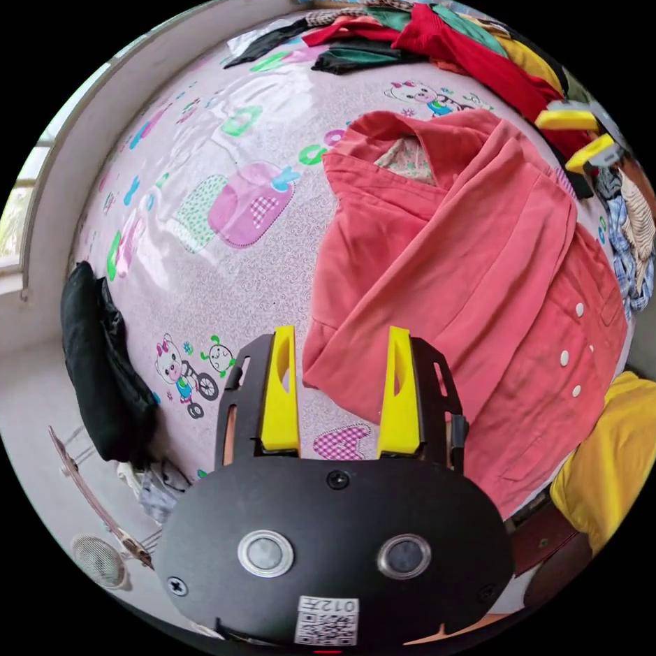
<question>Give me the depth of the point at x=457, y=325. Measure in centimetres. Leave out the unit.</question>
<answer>20.7</answer>
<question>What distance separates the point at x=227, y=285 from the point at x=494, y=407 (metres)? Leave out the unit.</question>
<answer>0.464</answer>
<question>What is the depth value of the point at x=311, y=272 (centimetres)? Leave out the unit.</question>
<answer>25.9</answer>
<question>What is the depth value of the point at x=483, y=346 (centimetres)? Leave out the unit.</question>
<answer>21.0</answer>
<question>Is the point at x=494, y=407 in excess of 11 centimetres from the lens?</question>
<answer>yep</answer>
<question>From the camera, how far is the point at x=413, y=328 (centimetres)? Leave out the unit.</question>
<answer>21.2</answer>
